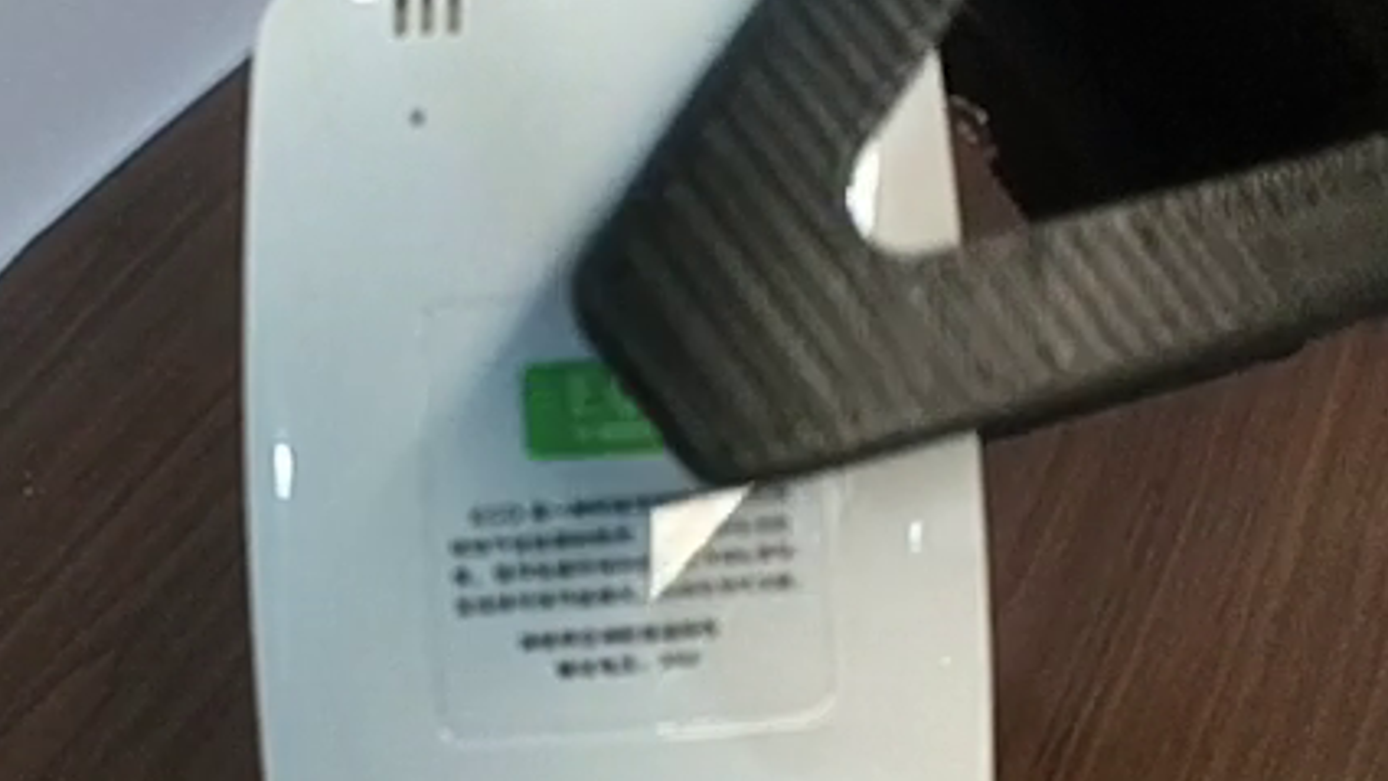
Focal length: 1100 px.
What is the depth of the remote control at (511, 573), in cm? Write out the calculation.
Actual span ~ 5.2 cm
Endpoints: (251, 583), (989, 557)
Apparent span = sqrt((989 - 251)**2 + (583 - 557)**2) = 738 px
Depth = focal length * actual span / apparent span = 1100 * 5.2 / 738 = 7.8 cm
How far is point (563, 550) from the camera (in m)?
0.074
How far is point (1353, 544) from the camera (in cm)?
29.1
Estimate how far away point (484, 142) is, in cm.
7.6
